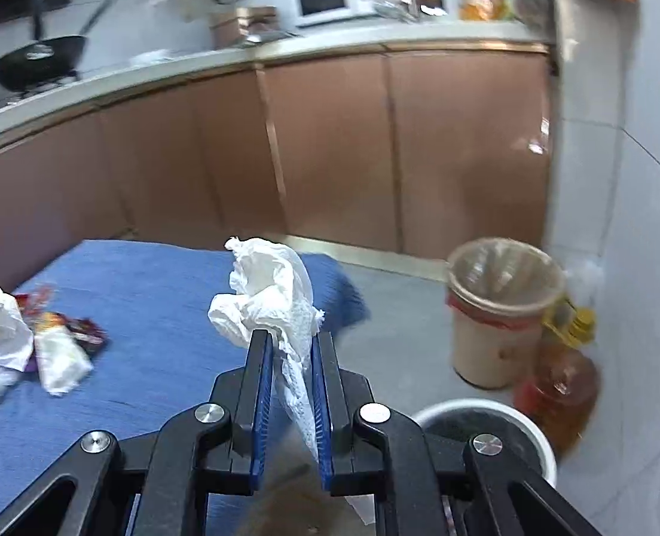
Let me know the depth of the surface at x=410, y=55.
approx. 85.0 cm
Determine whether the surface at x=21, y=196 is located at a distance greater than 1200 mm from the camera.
no
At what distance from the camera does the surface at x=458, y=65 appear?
approx. 80.6 cm
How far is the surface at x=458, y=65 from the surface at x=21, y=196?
approx. 106.9 cm
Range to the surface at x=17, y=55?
approx. 54.7 cm
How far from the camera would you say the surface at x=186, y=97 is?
approx. 86.8 cm
